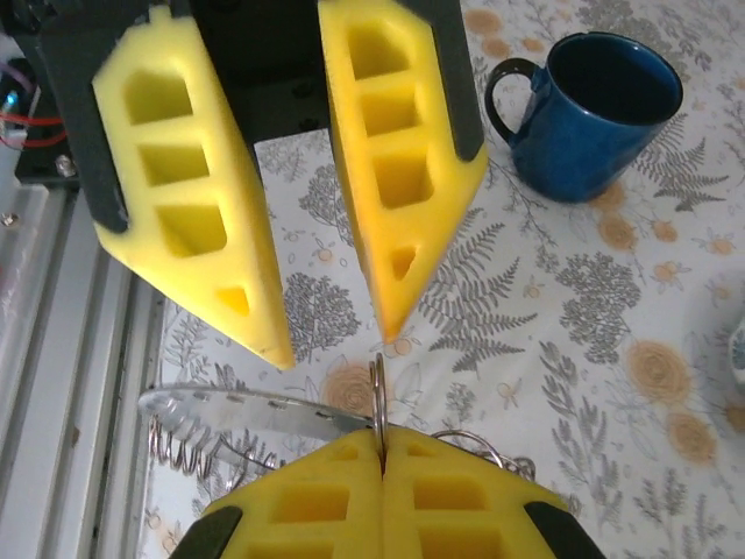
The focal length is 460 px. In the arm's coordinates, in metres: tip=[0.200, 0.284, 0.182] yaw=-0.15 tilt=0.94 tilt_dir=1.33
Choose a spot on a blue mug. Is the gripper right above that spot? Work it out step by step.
Blue mug: pixel (607, 93)
Where the gripper would land: (344, 498)
Gap right in the picture ≈ 0.188 m
Gap up in the picture ≈ 0.264 m
Picture right, in the arm's axes = (cos(yaw), sin(yaw)) = (cos(-0.15), sin(-0.15)) = (0.989, -0.149)
Picture up, in the arm's axes = (-sin(yaw), cos(yaw)) = (0.149, 0.989)
Move = gap right × picture right + gap up × picture up = 0.188 × (0.989, -0.149) + 0.264 × (0.149, 0.989) = (0.225, 0.233) m
Goal = tip + move = (0.200, 0.284) + (0.225, 0.233) = (0.425, 0.517) m
Distance to move = √(0.225² + 0.233²) = 0.324 m
Lined up (within 0.02 m)? 0.324 ≥ 0.02, so no
